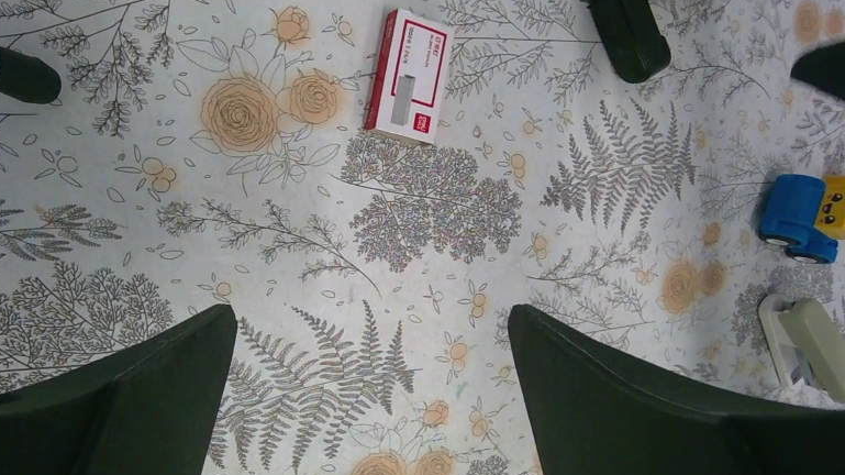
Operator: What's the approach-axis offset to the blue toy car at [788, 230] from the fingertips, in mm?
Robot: Approximately 186 millimetres.
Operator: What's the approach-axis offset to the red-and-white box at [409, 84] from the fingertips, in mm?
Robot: Approximately 159 millimetres.
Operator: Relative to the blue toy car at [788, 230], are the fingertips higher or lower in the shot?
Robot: Lower.
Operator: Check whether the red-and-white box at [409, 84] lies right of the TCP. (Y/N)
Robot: Y.
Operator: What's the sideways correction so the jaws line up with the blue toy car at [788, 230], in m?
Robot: 0.348 metres to the right.
